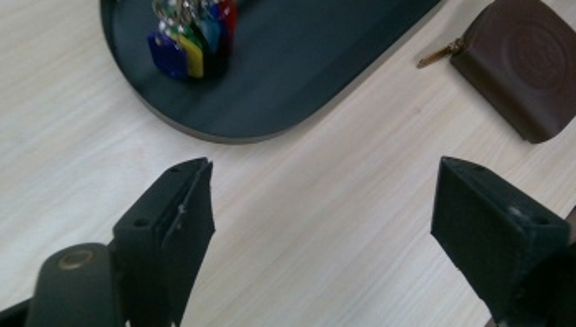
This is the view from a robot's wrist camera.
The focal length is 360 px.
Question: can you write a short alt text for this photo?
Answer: a robot gripper over a pale wooden surface with a dark tray and a brown zipped pouch.

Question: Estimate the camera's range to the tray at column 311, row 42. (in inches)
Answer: 9.9

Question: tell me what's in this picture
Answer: two black gripper fingers reach over a light wood-grain surface, with a dark rounded tray holding a colorful bunch of items at the top and a brown zipped case at the upper right.

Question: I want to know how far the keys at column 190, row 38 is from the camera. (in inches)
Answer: 7.4

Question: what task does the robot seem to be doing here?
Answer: maybe tidying small items on a table

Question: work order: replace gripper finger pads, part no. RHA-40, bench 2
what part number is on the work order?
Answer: rha-40

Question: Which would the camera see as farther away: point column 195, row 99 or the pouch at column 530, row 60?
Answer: pouch at column 530, row 60

